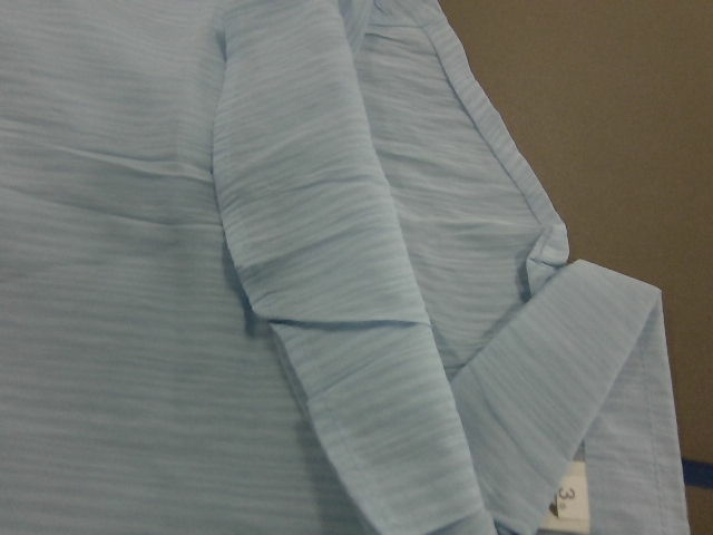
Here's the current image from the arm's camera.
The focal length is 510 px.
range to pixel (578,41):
29.8 centimeters
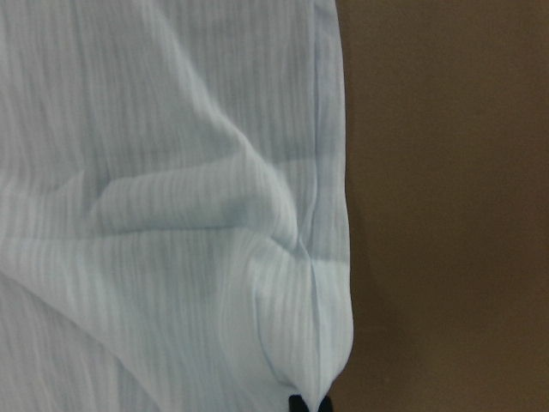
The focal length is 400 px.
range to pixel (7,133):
18.7 centimeters
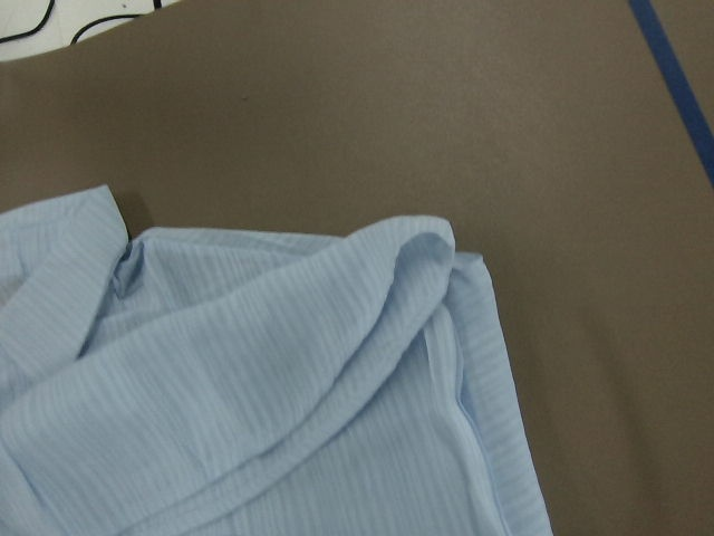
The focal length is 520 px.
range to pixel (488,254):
25.7 centimeters
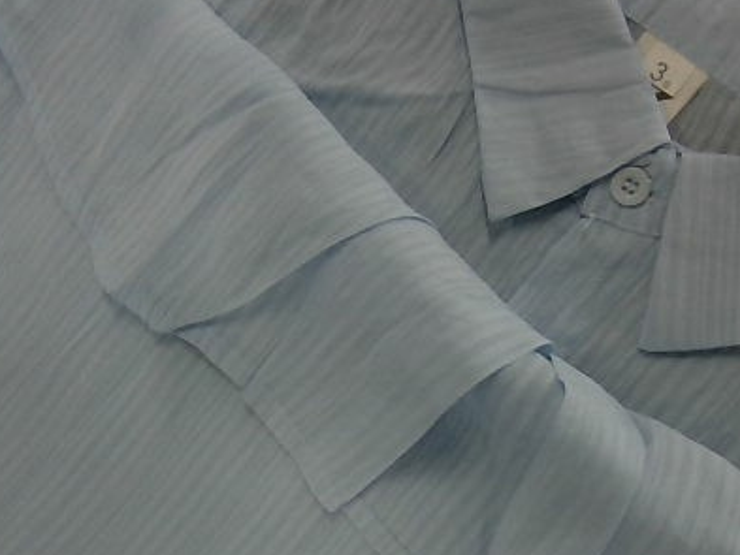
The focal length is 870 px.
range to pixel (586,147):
28.5 centimeters
